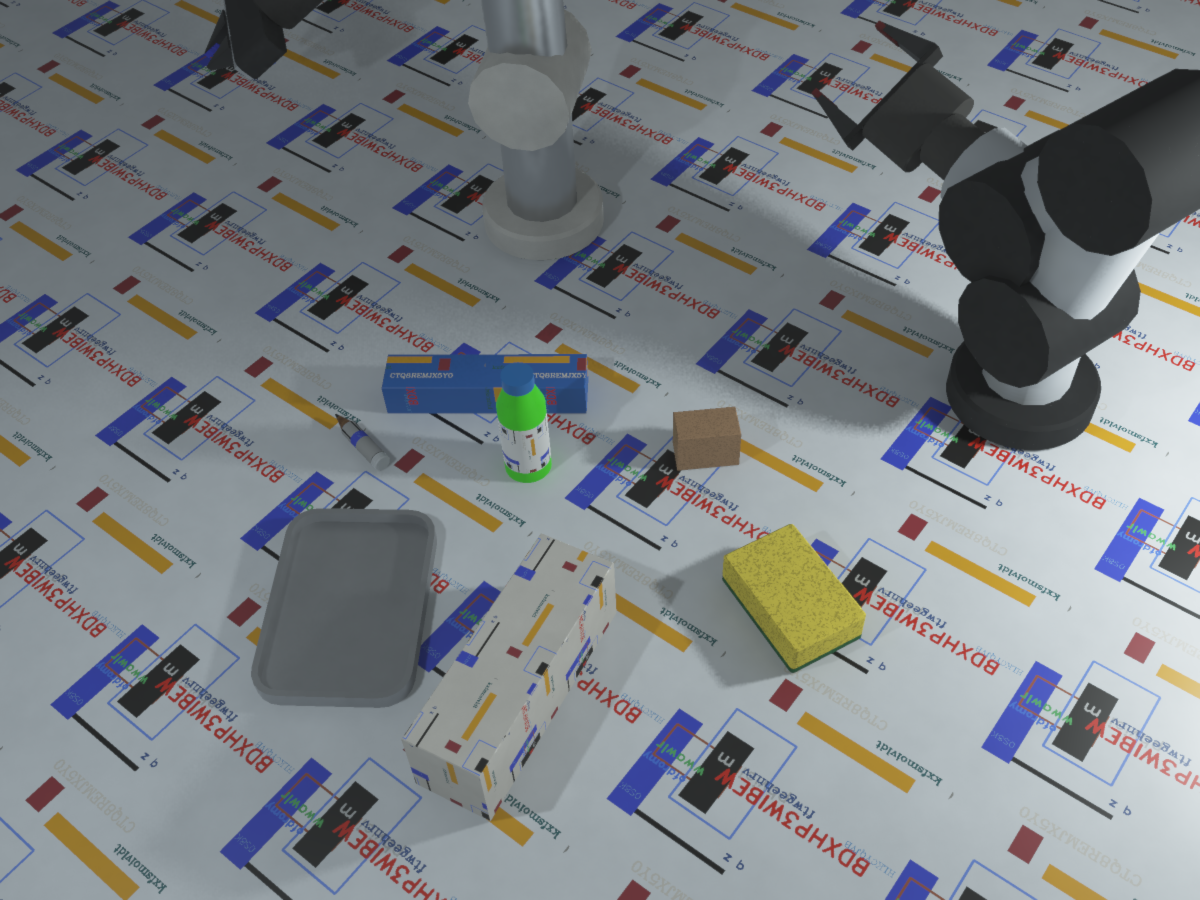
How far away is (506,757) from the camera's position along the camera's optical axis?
1000 millimetres

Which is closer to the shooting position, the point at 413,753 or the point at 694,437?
the point at 413,753

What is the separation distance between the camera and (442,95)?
1.653 metres

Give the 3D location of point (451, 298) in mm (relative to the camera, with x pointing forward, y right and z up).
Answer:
(1409, -163, 166)

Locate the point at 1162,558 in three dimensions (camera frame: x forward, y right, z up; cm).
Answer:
(115.6, 50.7, -9.8)

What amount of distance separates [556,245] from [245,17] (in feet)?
1.328

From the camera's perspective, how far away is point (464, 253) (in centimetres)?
145.6

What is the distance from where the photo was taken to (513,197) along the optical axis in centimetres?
142.2

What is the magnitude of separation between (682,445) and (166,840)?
0.561 m

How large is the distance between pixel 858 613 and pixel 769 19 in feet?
3.189

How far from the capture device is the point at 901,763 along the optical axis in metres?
1.038

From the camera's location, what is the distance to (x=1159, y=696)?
42.05 inches

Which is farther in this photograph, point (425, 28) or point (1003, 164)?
point (425, 28)

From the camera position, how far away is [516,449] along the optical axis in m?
1.201

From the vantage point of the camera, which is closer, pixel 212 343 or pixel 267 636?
pixel 267 636

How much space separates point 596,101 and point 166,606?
84.5 centimetres

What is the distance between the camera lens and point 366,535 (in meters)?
1.202
